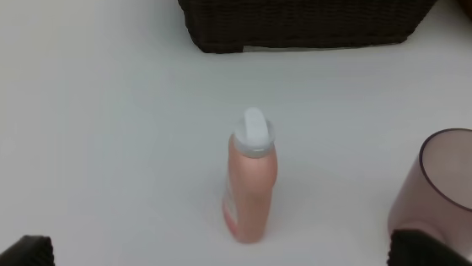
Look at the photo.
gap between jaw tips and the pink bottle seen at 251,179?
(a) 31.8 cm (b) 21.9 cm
(b)
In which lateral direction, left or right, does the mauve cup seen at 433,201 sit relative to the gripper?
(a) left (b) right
(b)
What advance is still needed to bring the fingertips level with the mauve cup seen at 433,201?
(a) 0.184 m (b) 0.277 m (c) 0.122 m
(a)
